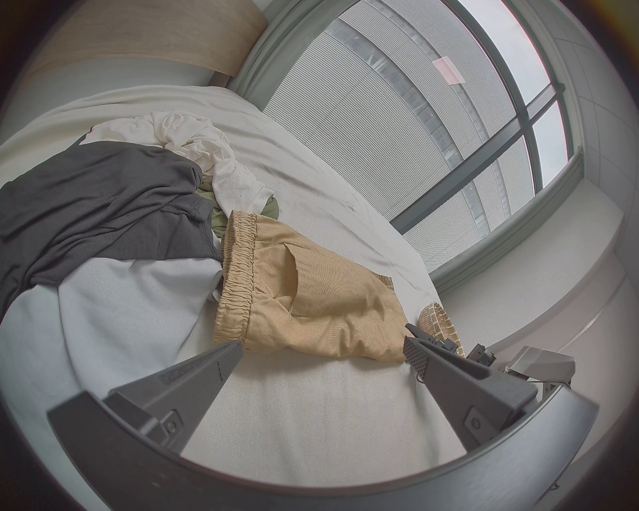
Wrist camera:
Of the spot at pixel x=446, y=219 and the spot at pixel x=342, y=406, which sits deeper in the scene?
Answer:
The spot at pixel x=446, y=219.
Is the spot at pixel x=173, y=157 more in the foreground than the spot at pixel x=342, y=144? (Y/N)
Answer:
Y.
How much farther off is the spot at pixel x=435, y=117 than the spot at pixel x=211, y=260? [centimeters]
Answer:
67.7cm.
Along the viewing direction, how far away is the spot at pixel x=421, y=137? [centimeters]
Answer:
95.0cm.
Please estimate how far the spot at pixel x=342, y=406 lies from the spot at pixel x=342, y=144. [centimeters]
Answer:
126.9cm.
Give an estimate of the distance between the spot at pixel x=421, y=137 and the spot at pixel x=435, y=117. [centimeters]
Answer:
18.8cm.
